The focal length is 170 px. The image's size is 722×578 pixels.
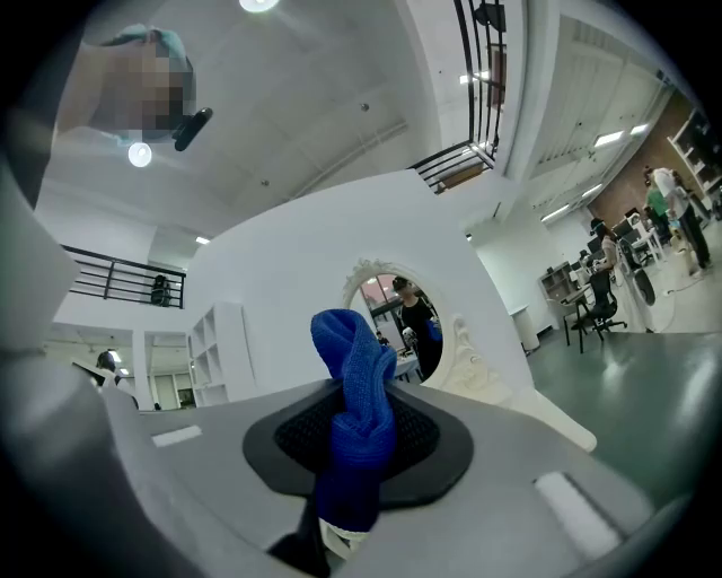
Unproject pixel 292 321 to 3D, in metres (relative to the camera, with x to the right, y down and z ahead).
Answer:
(-0.440, 0.189, 1.072)

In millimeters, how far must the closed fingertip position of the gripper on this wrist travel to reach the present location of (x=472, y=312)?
730

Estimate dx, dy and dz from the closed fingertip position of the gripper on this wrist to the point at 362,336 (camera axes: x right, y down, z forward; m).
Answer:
(0.009, -0.024, 0.001)

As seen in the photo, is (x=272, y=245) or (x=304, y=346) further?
(x=272, y=245)

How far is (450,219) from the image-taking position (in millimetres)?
757

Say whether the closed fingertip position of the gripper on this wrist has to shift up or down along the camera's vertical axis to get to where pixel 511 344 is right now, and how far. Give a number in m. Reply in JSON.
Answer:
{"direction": "down", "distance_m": 0.165}

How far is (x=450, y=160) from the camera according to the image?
244.3 cm

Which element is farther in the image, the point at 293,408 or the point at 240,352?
the point at 240,352

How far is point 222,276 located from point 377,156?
15.484 ft

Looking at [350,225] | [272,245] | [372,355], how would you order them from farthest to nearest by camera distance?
[272,245]
[350,225]
[372,355]

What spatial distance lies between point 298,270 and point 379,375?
112.7 centimetres

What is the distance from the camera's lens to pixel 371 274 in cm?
85.3

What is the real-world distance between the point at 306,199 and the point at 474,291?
1324mm

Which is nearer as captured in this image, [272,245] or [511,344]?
[511,344]

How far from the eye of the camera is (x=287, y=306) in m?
1.113

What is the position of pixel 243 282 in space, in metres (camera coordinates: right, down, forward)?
(-1.101, -0.092, 1.430)

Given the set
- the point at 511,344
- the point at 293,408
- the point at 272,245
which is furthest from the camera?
the point at 272,245

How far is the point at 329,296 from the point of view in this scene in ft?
3.168

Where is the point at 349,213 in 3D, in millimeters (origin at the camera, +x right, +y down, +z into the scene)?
(-66, -495, 1017)

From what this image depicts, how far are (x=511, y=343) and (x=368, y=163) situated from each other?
17.189ft

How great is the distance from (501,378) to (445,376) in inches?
9.36

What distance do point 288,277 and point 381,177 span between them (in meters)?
0.922

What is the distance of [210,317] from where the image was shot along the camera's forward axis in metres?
1.220

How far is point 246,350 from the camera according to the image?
1243mm

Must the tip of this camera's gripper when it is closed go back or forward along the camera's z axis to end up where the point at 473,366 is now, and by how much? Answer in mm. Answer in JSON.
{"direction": "forward", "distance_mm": 478}

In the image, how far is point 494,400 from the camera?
1.646ft

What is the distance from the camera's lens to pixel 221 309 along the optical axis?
1.194 m
